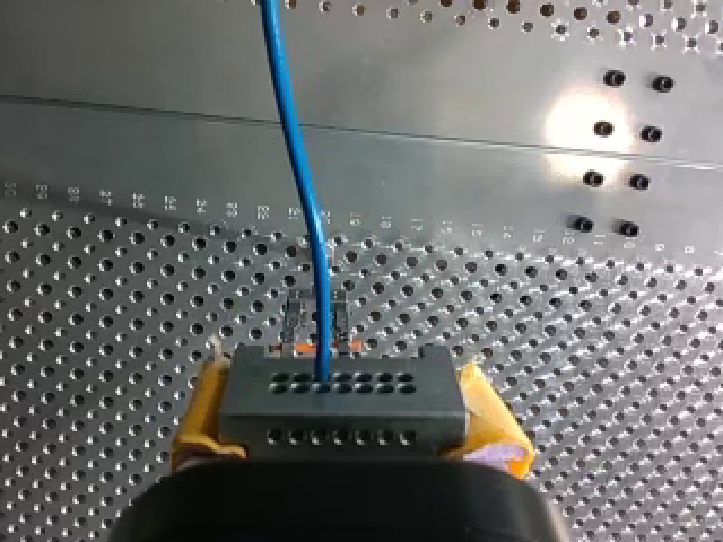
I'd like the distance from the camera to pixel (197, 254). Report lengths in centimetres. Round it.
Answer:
44 cm.
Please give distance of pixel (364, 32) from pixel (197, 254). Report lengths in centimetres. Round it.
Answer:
17 cm.
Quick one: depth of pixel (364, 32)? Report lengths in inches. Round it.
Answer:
16 in.
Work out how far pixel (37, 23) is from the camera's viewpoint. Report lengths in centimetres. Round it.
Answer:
40 cm.
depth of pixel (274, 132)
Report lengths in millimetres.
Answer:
421 mm.
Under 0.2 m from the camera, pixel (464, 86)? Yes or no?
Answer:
No.
